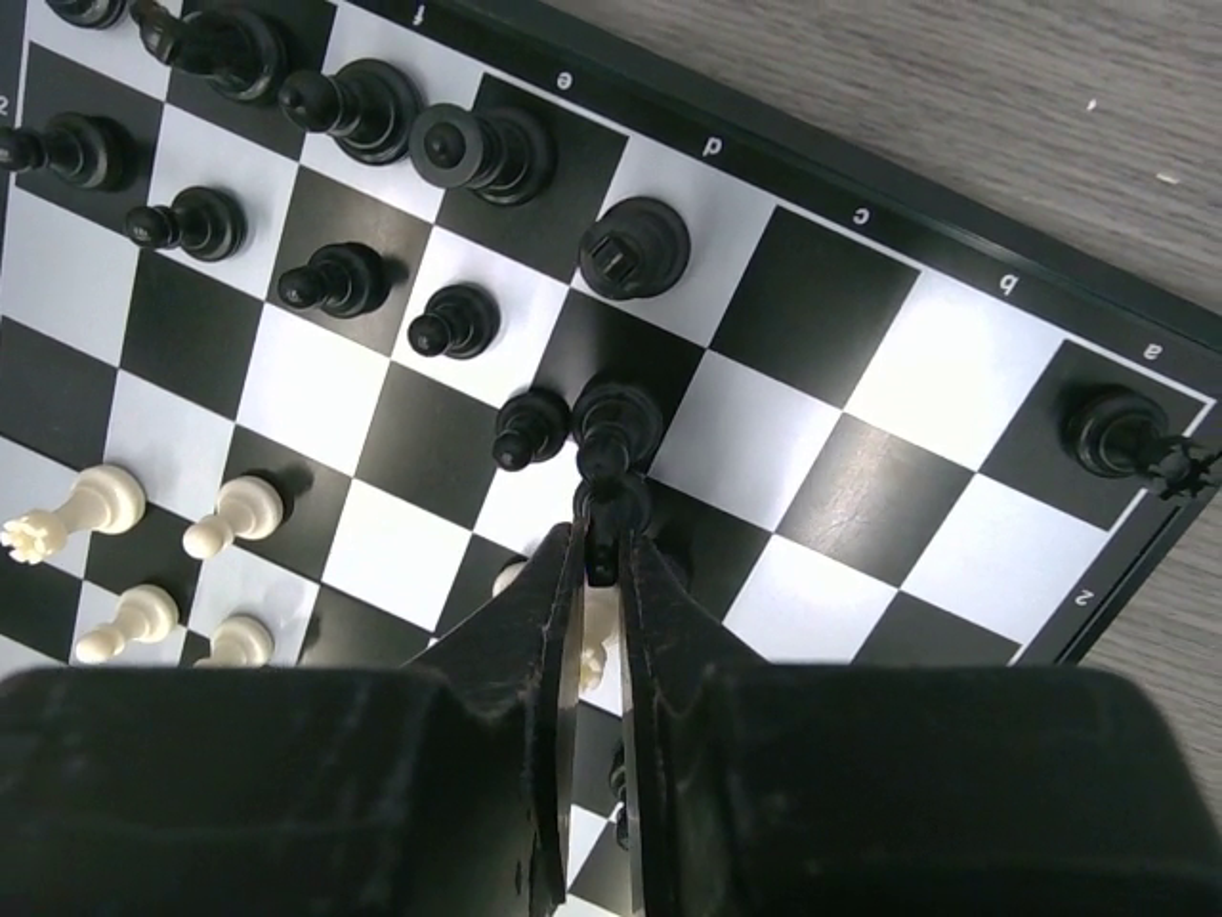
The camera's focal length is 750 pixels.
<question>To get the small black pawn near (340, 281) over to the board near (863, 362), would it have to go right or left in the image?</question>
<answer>right</answer>
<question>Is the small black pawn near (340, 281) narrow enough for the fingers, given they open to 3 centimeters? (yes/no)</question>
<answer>Yes.</answer>
